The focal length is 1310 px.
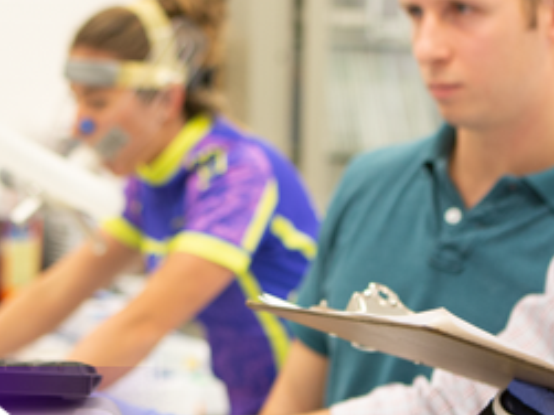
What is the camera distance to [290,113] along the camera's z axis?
3.79 metres

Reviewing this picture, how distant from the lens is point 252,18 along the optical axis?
12.1 ft

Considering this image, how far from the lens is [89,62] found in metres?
2.41

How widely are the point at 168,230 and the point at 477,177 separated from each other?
0.87 m

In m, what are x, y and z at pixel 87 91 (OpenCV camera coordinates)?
(-0.35, -0.21, 2.44)

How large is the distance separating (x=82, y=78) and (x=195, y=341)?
687mm

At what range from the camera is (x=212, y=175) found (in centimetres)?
229

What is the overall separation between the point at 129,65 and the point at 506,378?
59.6 inches

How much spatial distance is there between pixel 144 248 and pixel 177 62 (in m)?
0.35

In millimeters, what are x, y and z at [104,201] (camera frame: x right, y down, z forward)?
(-307, -11, 2375)

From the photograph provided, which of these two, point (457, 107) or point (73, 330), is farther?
point (73, 330)

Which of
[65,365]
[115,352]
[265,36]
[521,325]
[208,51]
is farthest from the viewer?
[265,36]

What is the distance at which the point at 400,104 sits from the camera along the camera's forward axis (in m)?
4.02

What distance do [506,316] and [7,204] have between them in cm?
220

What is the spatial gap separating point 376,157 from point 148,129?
66 centimetres

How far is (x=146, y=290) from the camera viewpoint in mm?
2098

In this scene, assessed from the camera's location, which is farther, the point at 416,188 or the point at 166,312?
the point at 166,312

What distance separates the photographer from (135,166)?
94.7 inches

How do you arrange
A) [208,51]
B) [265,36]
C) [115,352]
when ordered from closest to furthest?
[115,352] → [208,51] → [265,36]

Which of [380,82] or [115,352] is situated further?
[380,82]

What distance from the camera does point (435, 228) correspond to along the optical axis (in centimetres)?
168

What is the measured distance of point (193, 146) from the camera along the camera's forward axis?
2359 millimetres

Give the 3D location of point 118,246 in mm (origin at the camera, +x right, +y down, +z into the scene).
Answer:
(-295, 71, 2483)
